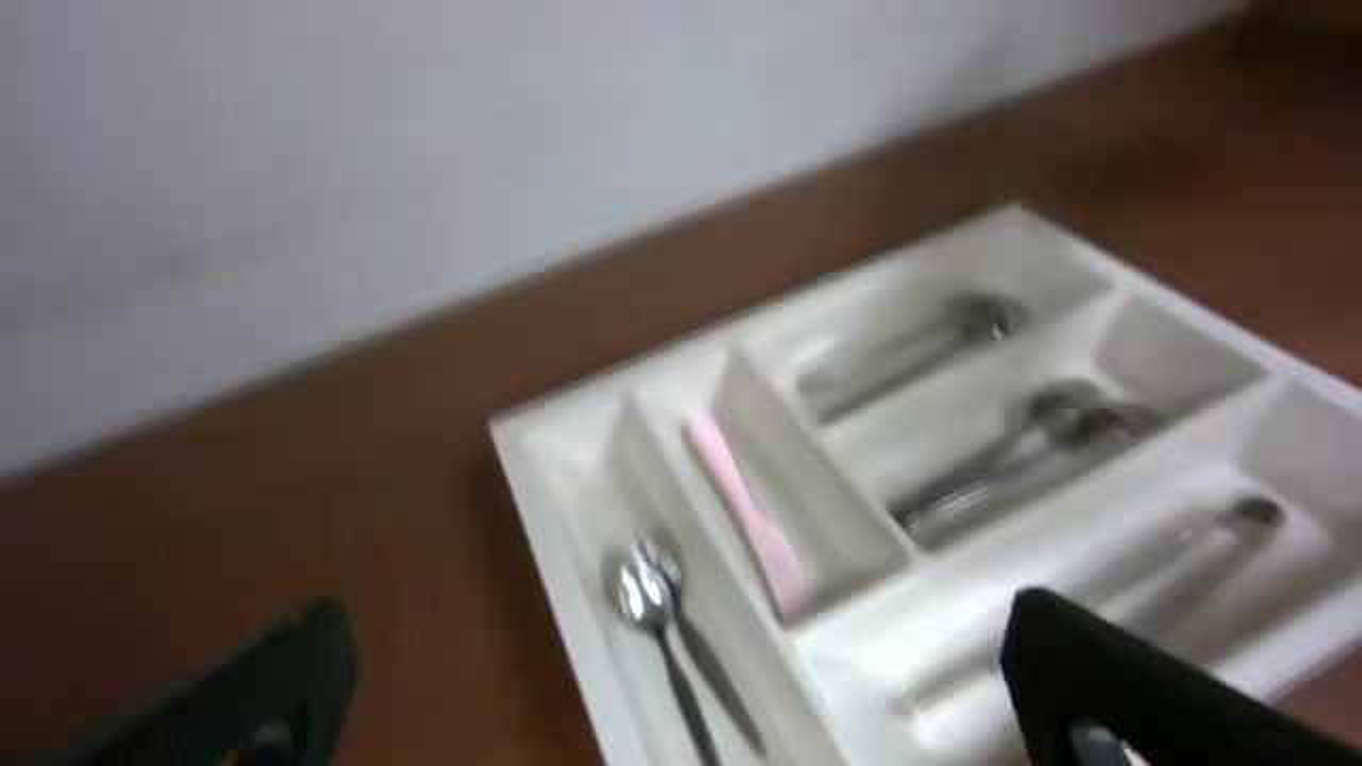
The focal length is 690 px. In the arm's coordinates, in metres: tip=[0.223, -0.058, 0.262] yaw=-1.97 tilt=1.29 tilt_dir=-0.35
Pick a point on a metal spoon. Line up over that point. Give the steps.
Metal spoon: at (645, 605)
Going straight down, the gripper lands: below the image
Offset right in the image ≈ -0.061 m
Offset up in the image ≈ 0.151 m
Image right, in the arm's axes = (cos(yaw), sin(yaw)) = (cos(-1.97), sin(-1.97)) = (-0.389, -0.921)
Image up, in the arm's axes = (-sin(yaw), cos(yaw)) = (0.921, -0.389)
Move = offset right × image right + offset up × image up = -0.061 × (-0.389, -0.921) + 0.151 × (0.921, -0.389) = (0.163, -0.003) m
Goal = tip + move = (0.223, -0.058) + (0.163, -0.003) = (0.386, -0.061) m
Distance to move = √(0.163² + (-0.003)²) = 0.163 m
Lined up to begin with (within 0.02 m)? 0.163 ≥ 0.02, so no
